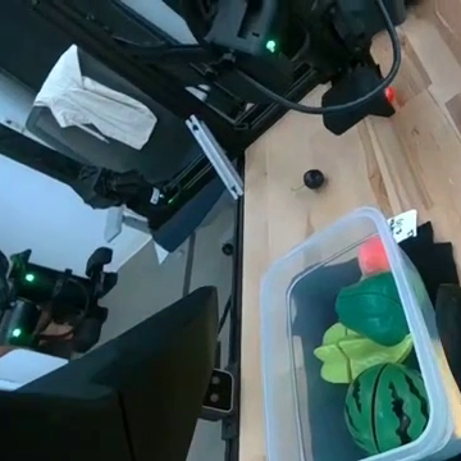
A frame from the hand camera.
left or right of the gripper, the small white tag at (404,222)?
Answer:
right
How far forward, along the gripper's axis, is the small white tag at (404,222) from the tips of the jaws?
Answer:
10.4in
